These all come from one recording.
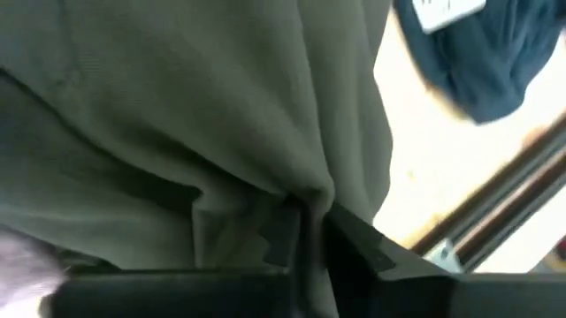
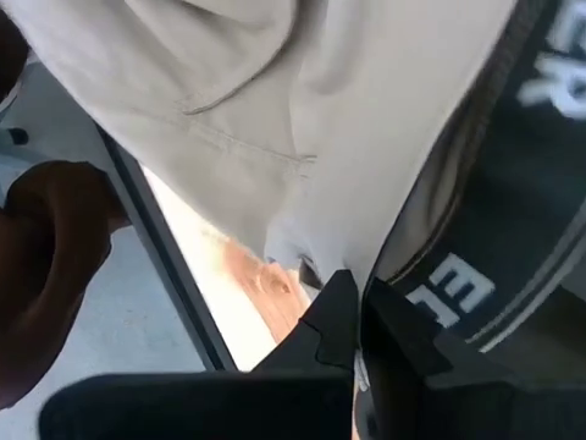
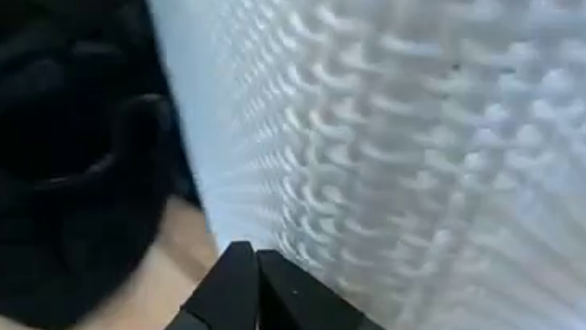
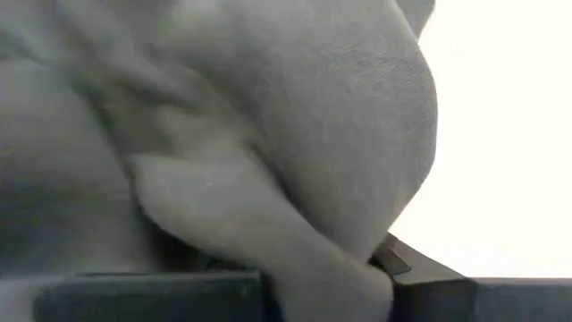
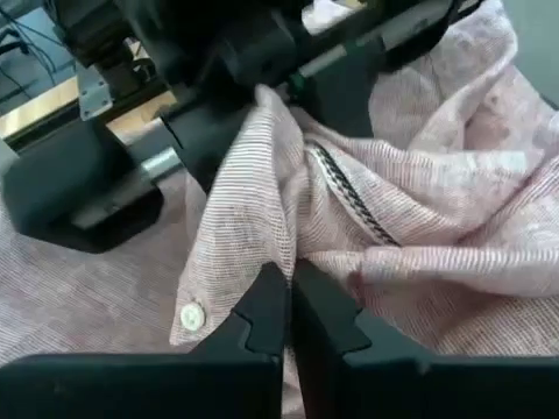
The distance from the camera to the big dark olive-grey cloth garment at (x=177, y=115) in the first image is 109 mm.
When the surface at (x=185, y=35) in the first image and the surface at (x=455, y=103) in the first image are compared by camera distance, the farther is the surface at (x=455, y=103) in the first image.
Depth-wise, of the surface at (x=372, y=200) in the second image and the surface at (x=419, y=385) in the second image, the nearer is the surface at (x=419, y=385) in the second image.
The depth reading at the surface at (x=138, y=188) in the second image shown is 220 mm.
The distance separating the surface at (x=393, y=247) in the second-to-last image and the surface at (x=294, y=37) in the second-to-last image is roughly 54 mm.
